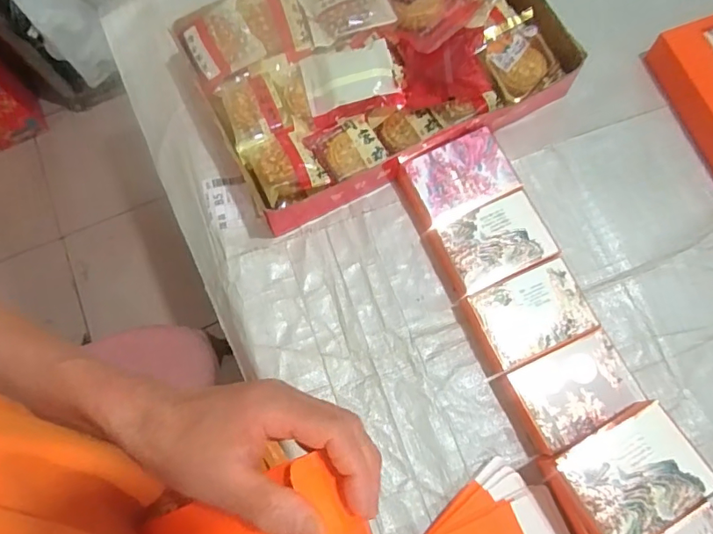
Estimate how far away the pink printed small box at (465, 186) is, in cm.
68.3
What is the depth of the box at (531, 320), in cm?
62.6
